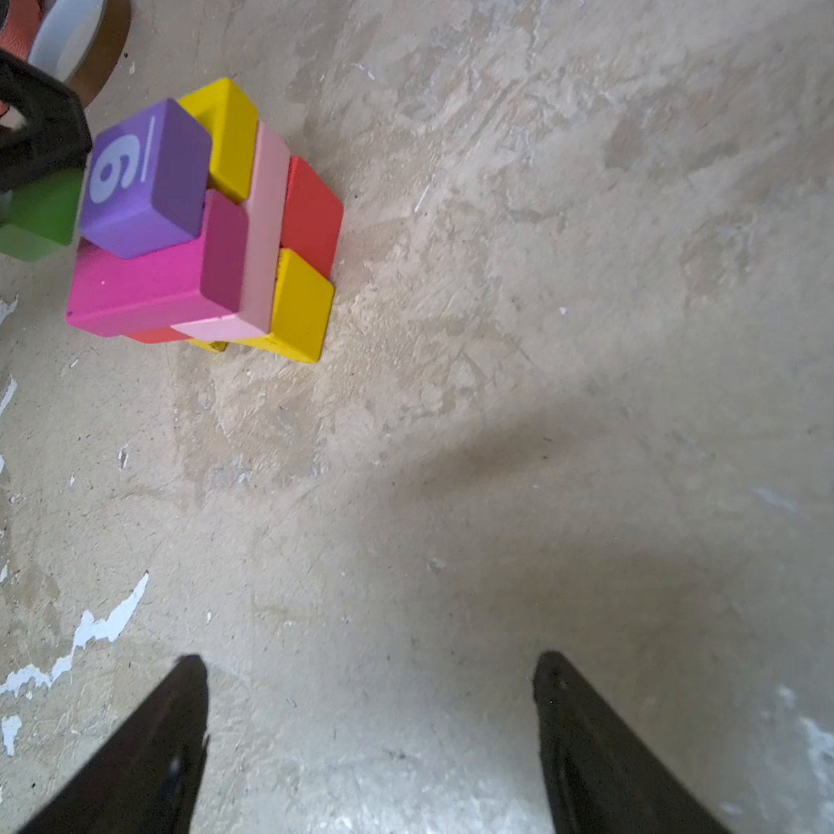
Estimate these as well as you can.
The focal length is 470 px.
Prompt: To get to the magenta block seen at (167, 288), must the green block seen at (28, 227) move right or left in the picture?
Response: right

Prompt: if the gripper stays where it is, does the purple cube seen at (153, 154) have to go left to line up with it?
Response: no

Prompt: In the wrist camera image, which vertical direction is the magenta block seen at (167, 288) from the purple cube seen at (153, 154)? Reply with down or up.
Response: down

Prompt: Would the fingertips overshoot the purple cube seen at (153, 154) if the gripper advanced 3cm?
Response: no

